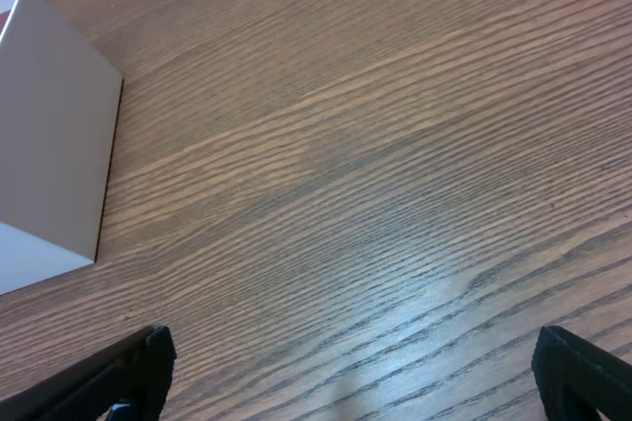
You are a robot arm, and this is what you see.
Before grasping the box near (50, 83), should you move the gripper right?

Nope.

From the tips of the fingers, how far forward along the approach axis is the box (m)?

0.193

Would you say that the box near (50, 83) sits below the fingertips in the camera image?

Nope.

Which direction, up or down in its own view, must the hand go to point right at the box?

up

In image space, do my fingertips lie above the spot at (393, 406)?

Yep.

